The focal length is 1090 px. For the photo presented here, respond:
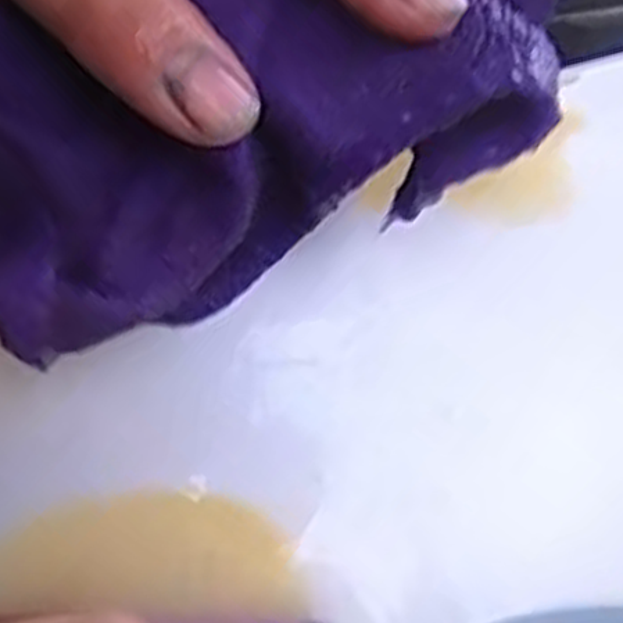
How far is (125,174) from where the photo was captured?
0.176 metres

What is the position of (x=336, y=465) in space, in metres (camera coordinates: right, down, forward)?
(0.004, 0.028, 0.197)

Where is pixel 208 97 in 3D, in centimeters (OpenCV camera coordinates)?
(-1.6, -3.2, 16.4)

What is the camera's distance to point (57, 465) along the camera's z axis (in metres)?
0.195

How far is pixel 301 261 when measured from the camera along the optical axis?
0.665 feet

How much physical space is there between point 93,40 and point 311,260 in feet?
0.193

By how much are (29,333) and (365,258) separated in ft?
0.212

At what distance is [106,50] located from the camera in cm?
16.6

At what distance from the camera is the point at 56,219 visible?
6.92 inches

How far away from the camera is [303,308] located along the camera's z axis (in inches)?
7.96

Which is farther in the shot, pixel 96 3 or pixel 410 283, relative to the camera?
pixel 410 283

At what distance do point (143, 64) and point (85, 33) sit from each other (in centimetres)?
1.2

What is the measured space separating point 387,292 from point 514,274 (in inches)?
0.94

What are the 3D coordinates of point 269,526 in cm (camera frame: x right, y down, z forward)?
(-0.7, 3.8, 18.9)

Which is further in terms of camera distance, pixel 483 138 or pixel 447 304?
pixel 447 304

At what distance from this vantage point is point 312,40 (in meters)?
0.177

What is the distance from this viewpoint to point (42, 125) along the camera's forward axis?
6.91 inches

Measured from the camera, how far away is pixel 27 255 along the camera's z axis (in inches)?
6.79

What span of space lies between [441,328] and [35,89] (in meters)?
0.085

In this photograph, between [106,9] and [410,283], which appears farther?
[410,283]
